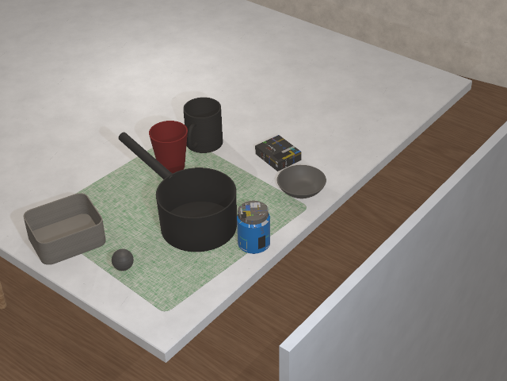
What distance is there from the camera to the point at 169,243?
1950mm

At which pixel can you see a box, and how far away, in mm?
[278,152], 2155 mm

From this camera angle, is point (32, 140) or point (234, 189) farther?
point (32, 140)

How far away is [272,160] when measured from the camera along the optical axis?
2139 millimetres

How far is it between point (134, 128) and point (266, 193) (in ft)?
1.375

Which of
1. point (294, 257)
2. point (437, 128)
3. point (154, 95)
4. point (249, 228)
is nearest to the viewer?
point (249, 228)

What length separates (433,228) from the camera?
173.8 cm

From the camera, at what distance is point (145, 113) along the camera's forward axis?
2344mm

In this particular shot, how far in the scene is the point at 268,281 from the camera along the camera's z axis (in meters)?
3.201

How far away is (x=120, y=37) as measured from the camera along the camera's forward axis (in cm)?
264.9

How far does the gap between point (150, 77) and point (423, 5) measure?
6.555 feet

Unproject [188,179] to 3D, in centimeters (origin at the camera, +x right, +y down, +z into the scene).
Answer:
(-14.1, -2.3, 201.6)

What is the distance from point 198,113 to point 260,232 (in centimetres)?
46.8

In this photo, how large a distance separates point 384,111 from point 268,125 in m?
0.300

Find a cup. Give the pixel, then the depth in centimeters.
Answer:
(169,144), 207.2 centimeters

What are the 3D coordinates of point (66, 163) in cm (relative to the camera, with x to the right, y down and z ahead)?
(-44.5, -6.5, 218.6)

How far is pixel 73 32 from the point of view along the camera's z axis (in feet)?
8.784

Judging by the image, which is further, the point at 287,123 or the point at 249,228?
the point at 287,123

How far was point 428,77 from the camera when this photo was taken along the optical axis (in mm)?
2447
